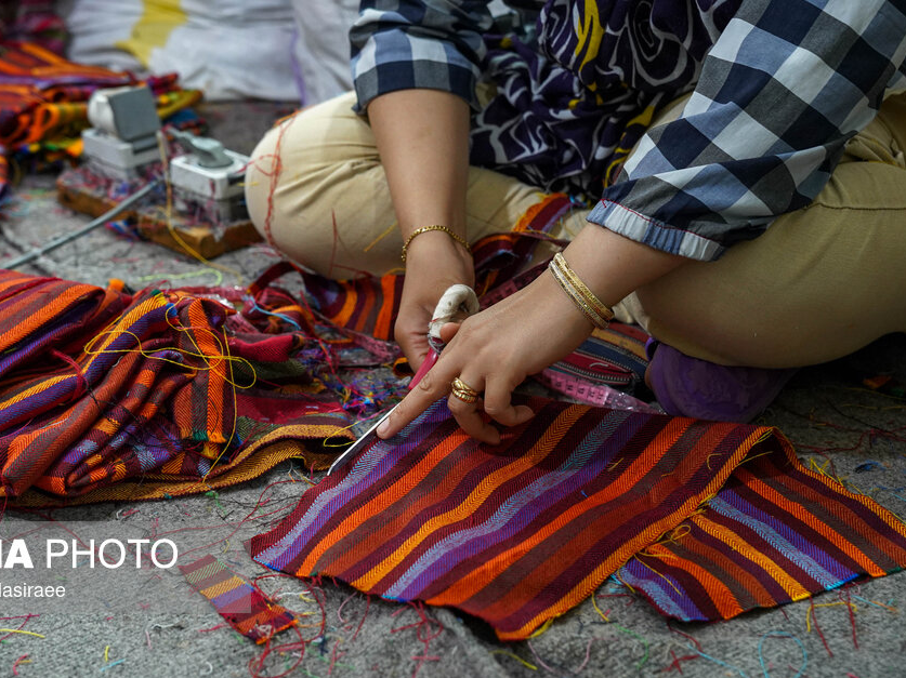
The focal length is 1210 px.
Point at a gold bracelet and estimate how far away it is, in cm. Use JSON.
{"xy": [580, 293], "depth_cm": 96.2}
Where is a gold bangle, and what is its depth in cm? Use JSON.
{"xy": [428, 230], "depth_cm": 111.8}
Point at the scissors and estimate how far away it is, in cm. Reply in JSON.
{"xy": [443, 314], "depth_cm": 102.9}
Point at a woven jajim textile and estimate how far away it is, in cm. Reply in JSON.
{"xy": [576, 517], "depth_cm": 99.4}
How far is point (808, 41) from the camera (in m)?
0.91
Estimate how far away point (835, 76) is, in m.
0.92
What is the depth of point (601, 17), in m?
1.09
